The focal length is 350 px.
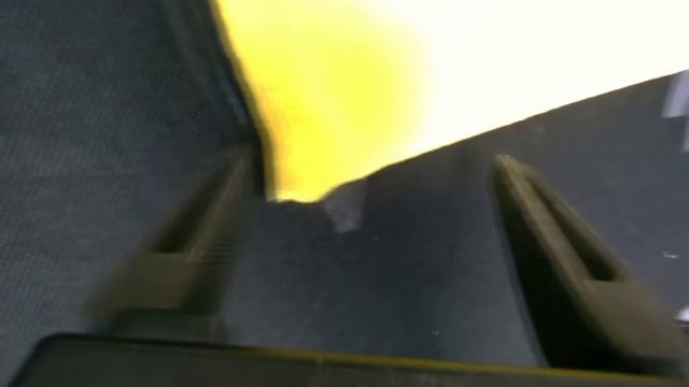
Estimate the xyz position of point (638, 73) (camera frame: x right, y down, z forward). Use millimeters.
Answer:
(158, -62, 180)

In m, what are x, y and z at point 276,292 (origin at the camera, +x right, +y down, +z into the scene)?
(-0.027, 0.044, 0.152)

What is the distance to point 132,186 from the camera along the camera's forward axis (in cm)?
11.9

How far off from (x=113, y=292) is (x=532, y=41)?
17.8 cm

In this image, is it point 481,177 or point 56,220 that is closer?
point 56,220

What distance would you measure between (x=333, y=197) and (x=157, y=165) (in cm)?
6.7

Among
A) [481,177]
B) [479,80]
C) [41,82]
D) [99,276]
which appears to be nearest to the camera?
[41,82]

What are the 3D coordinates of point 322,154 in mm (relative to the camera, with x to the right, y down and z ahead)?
(-6, -15, 138)

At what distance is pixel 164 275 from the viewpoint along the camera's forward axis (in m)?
0.075

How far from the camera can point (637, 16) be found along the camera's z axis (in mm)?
166

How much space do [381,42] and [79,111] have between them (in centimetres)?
10.5

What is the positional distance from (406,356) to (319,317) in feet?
0.210

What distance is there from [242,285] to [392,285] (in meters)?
0.073

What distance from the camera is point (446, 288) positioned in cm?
18.7

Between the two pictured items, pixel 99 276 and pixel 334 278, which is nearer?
pixel 99 276

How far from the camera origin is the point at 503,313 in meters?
0.210

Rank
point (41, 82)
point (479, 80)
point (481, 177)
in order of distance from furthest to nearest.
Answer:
point (481, 177)
point (479, 80)
point (41, 82)

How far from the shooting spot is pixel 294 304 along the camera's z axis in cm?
15.7

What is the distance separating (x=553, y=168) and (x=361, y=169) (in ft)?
0.379

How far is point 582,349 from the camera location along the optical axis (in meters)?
0.075

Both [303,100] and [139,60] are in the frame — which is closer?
[139,60]

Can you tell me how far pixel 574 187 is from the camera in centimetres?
19.7

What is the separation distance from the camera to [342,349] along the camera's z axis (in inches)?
6.93
